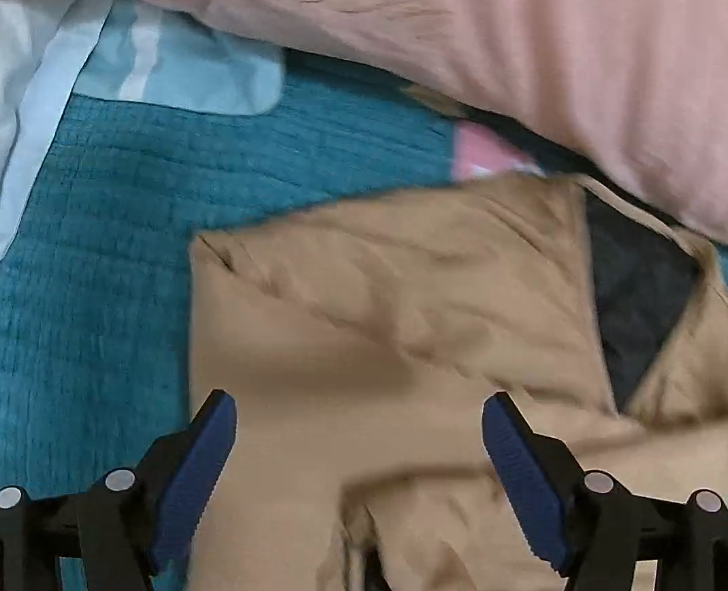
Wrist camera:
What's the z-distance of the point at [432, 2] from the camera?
roughly 4.4 inches
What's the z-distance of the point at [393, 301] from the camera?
roughly 7.1 inches
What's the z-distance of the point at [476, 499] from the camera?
roughly 7.0 inches
